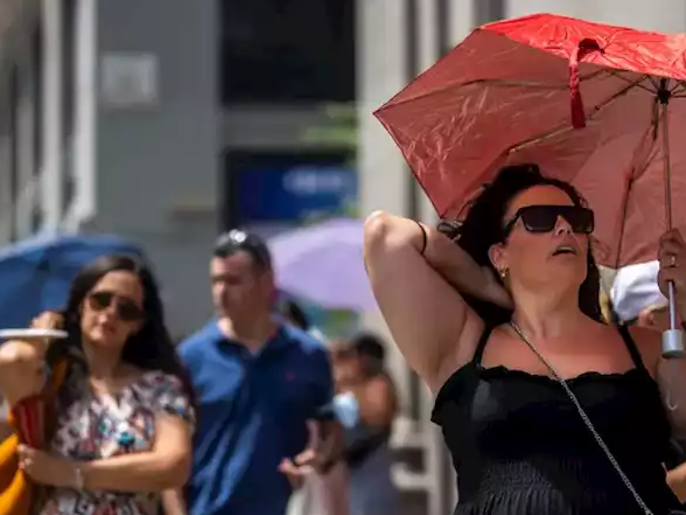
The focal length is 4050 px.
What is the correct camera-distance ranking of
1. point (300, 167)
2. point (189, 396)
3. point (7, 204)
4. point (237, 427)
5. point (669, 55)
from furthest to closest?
point (7, 204), point (300, 167), point (237, 427), point (189, 396), point (669, 55)

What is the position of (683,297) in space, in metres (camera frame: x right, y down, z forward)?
(0.72, 0.08, 8.60)

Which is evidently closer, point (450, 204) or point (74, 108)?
point (450, 204)

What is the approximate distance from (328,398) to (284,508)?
1.97 ft

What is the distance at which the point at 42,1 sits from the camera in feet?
190

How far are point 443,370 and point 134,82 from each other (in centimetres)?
3775

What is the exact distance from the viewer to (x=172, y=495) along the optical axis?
13.8 meters

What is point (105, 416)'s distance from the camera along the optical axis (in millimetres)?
11411

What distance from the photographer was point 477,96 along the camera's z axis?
8891 millimetres

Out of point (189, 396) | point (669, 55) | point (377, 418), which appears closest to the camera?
point (669, 55)

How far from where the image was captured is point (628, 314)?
38.2 ft

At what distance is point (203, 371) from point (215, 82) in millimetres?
32434

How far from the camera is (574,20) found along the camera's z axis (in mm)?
8156

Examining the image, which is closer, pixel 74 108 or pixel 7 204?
pixel 74 108

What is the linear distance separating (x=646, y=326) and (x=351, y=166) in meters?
37.7

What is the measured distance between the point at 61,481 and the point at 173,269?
35.3 meters

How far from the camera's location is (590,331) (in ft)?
28.6

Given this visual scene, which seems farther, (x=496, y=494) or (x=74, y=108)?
(x=74, y=108)

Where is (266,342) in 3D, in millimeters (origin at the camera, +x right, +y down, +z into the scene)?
(-277, 309, 14689)

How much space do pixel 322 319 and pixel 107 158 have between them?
5.32 metres

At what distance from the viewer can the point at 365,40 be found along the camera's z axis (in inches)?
1070

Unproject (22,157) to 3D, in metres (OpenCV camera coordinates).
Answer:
(-5.03, -1.57, 63.63)

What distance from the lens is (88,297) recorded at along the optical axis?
1175 centimetres
